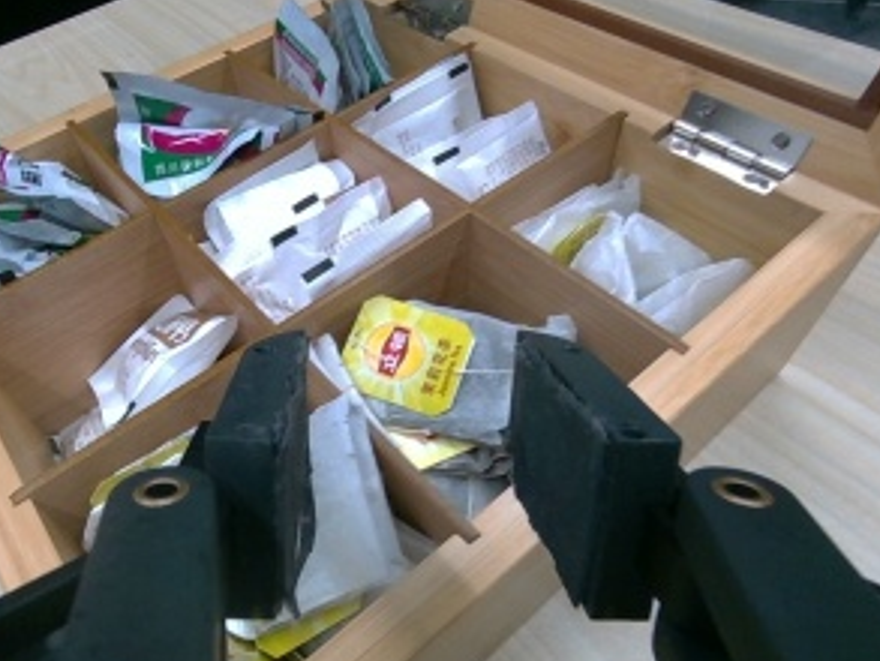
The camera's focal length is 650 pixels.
**Question:** Of the lid or the yellow packet at (x=403, y=356), which one would someone be wrong to call the one on the left in this photo?
A) the yellow packet
B) the lid
**Answer:** B

**Question:** Passing an item from the spot of the yellow packet at (x=403, y=356) to the spot of the lid, which image direction does it move: right or left?
A) right
B) left
**Answer:** A

**Question:** Would a depth camera at this viewpoint give the lid a greater depth reading than the yellow packet at (x=403, y=356)?
A) yes
B) no
**Answer:** A

**Question:** For a time-of-flight sensor at the lens, would the yellow packet at (x=403, y=356) or the lid return its echo earlier? Pick the yellow packet at (x=403, y=356) or the lid.
A) the yellow packet
B) the lid
**Answer:** A

